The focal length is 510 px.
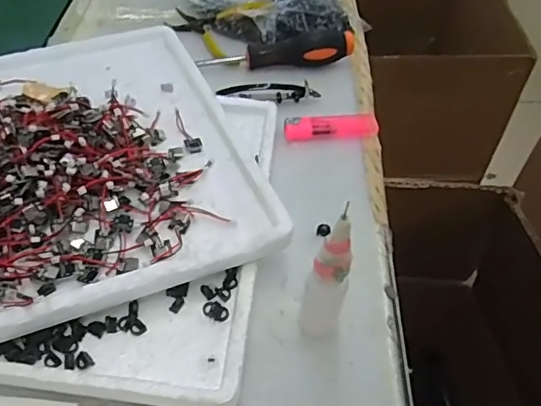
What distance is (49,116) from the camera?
1.194 feet

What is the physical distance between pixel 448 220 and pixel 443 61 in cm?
24.7

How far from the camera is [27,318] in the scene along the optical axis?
0.901 ft

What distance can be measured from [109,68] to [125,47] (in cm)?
3.8

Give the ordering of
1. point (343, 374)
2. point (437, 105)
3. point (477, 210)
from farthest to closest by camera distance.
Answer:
point (437, 105), point (477, 210), point (343, 374)

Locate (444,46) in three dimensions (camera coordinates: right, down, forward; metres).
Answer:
(0.338, -0.306, 1.074)

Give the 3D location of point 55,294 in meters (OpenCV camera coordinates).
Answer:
(-0.126, 0.054, 0.286)

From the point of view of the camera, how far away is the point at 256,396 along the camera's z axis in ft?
0.991

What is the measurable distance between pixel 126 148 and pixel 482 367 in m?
0.524

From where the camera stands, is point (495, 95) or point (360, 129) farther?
point (495, 95)

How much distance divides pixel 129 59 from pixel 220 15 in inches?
5.99

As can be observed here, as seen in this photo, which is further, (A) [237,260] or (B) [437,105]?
(B) [437,105]

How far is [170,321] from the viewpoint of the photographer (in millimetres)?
312

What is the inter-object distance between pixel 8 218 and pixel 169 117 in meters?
0.148

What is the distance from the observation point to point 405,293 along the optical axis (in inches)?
28.10

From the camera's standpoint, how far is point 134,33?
0.493m

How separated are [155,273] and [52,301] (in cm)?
6.0

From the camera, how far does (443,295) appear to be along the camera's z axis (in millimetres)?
678

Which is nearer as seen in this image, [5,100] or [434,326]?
[5,100]

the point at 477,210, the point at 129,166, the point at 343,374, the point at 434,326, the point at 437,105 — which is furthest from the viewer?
the point at 437,105

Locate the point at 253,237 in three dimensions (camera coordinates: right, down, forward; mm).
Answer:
(-12, 23, 331)

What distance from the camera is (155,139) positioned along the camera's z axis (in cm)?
38.4

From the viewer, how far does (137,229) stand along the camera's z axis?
1.066ft
